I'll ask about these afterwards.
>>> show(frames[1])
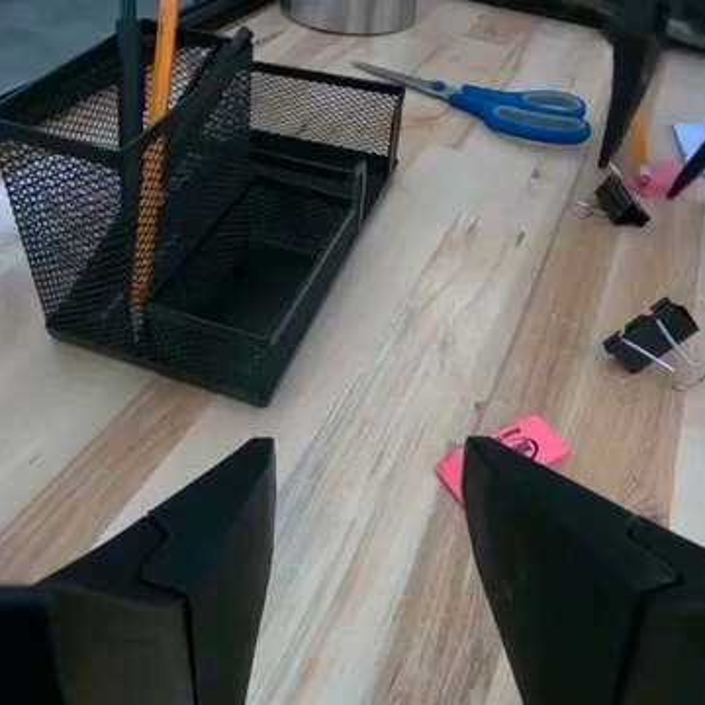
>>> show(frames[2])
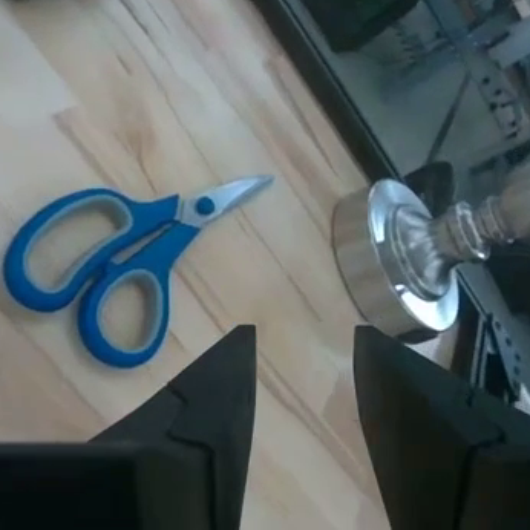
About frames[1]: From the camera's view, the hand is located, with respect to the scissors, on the left.
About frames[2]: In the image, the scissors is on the left.
